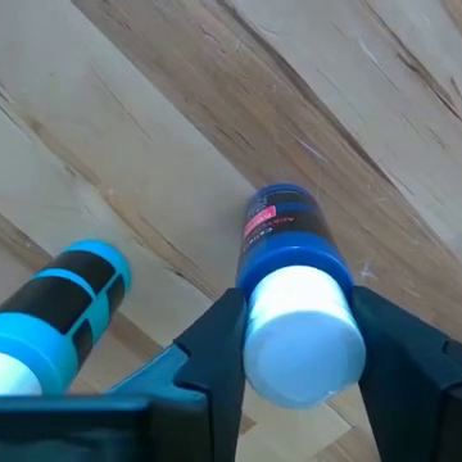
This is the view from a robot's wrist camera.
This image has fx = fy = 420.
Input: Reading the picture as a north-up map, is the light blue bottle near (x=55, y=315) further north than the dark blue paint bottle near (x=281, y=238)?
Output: No.
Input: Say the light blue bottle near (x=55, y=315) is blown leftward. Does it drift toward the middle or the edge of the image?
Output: The edge.
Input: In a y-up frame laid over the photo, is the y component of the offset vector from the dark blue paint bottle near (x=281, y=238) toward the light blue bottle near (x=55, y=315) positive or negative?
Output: Negative.
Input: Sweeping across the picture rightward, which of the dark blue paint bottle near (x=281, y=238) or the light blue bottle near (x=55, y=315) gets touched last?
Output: The dark blue paint bottle.
